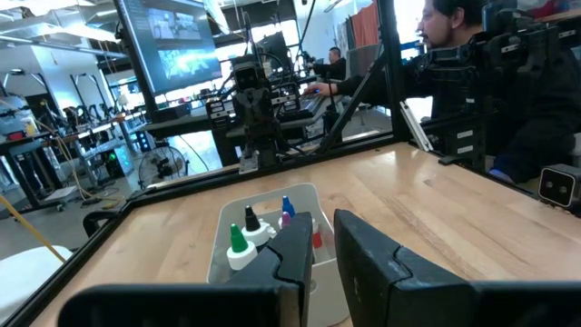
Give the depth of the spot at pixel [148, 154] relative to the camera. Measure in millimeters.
~3270 millimeters
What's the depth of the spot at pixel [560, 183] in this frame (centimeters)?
~37.0 centimeters
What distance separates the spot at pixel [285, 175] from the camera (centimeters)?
~73.5 centimeters
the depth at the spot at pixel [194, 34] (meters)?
~1.443 meters
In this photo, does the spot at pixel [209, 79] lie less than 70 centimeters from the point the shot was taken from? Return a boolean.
False
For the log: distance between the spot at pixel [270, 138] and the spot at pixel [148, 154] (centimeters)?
~294.7 centimeters
